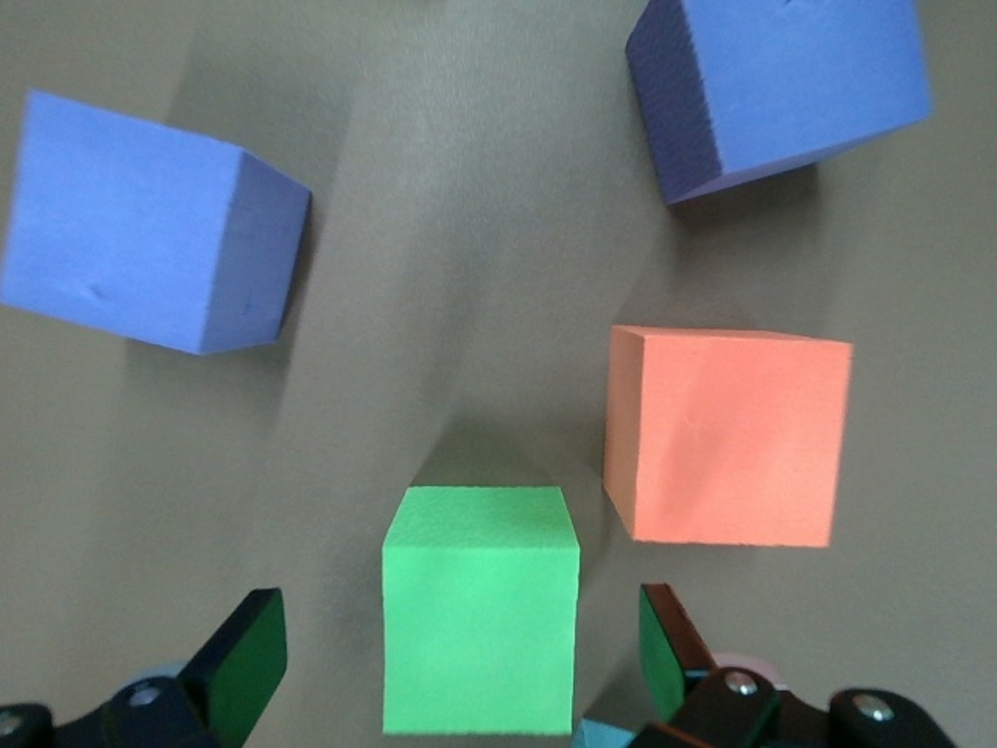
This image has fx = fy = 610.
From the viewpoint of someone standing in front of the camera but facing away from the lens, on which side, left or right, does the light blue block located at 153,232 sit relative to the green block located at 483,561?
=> Left
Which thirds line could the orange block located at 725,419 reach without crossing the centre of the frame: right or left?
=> Right
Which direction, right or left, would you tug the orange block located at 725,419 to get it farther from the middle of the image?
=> Right
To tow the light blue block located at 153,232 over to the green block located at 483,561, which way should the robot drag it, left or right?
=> Right
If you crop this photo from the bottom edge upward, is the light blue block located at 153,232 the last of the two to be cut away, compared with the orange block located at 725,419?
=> Yes
